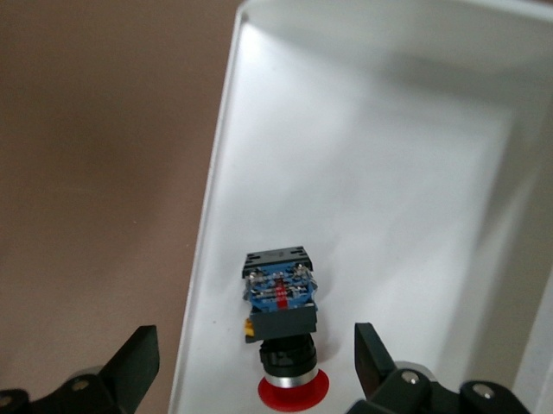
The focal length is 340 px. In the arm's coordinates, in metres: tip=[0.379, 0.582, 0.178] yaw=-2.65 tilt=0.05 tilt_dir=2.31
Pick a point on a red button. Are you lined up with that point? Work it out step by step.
Red button: pixel (281, 315)
Spot straight below the gripper: (257, 315)
Error right in the picture: about 0.013 m
Error up in the picture: about 0.000 m
Picture right, in the arm's axes = (cos(yaw), sin(yaw)) = (cos(-2.65), sin(-2.65)) = (-0.882, -0.472)
Picture up, in the arm's axes = (-sin(yaw), cos(yaw)) = (0.472, -0.882)
Move = error right * picture right + error up * picture up = 0.013 * (-0.882, -0.472) + 0.000 * (0.472, -0.882) = (-0.011, -0.006) m
New position = tip + move = (0.379, 0.582) + (-0.011, -0.006) = (0.368, 0.576) m
Length of the move = sqrt((-0.011)^2 + (-0.006)^2) = 0.013 m
Lined up (within 0.02 m)? 0.013 < 0.02, so yes
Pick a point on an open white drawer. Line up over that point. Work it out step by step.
Open white drawer: pixel (371, 172)
Spot straight below the gripper: (257, 315)
Error right in the picture: about 0.075 m
Error up in the picture: about 0.072 m
Picture right, in the arm's axes = (cos(yaw), sin(yaw)) = (cos(-2.65), sin(-2.65)) = (-0.882, -0.472)
Picture up, in the arm's axes = (-sin(yaw), cos(yaw)) = (0.472, -0.882)
Move = error right * picture right + error up * picture up = 0.075 * (-0.882, -0.472) + 0.072 * (0.472, -0.882) = (-0.032, -0.099) m
New position = tip + move = (0.379, 0.582) + (-0.032, -0.099) = (0.347, 0.483) m
Length of the move = sqrt((-0.032)^2 + (-0.099)^2) = 0.104 m
Lined up before moving (within 0.02 m)? 0.104 >= 0.02, so no
